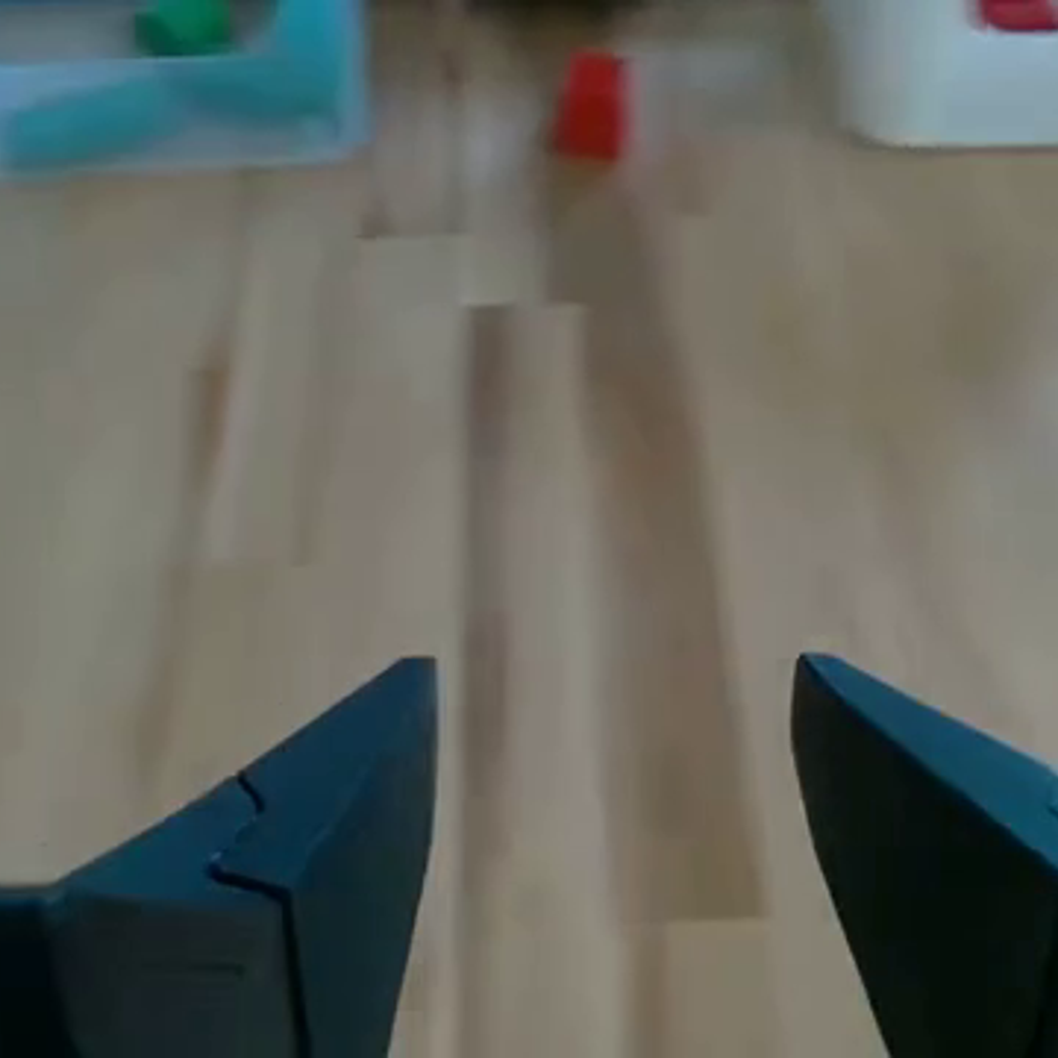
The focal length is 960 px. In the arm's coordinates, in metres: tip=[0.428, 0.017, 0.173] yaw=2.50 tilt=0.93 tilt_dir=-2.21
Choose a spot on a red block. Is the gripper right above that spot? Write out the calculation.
Red block: at (592, 104)
Going straight down, the gripper lands at: (581, 956)
Gap right in the image ≈ 0.010 m
Gap up in the image ≈ 0.328 m
Image right, in the arm's axes = (cos(yaw), sin(yaw)) = (cos(2.50), sin(2.50)) = (-0.801, 0.598)
Image up, in the arm's axes = (-sin(yaw), cos(yaw)) = (-0.598, -0.801)
Move = gap right × image right + gap up × image up = 0.010 × (-0.801, 0.598) + 0.328 × (-0.598, -0.801) = (-0.204, -0.257) m
New position = tip + move = (0.428, 0.017) + (-0.204, -0.257) = (0.224, -0.240) m
Length of the move = √((-0.204)² + (-0.257)²) = 0.328 m
Lined up (within 0.02 m)? 0.328 ≥ 0.02, so no
